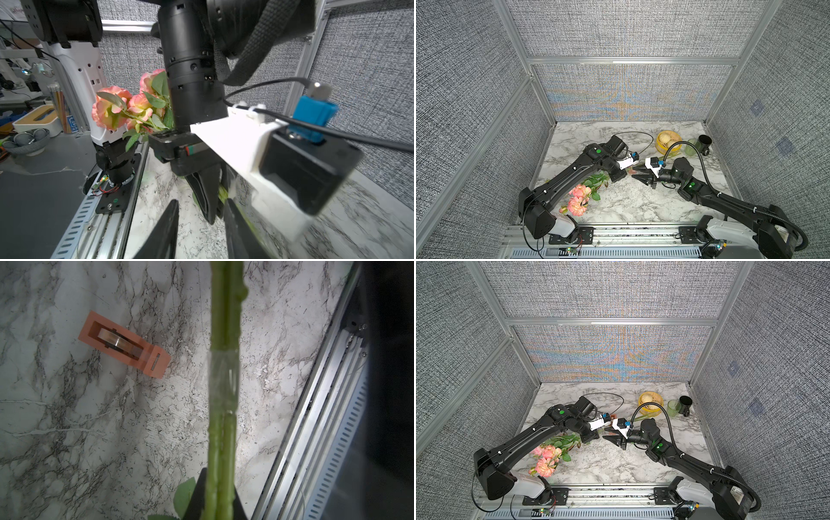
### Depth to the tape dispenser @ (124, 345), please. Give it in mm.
About 205 millimeters.

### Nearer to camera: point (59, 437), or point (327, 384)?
Point (59, 437).

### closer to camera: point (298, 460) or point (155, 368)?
Point (155, 368).

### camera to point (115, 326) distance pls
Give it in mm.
About 202 millimeters.

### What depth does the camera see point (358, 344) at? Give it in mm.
About 291 millimeters.

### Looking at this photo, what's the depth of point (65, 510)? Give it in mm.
About 255 millimeters.

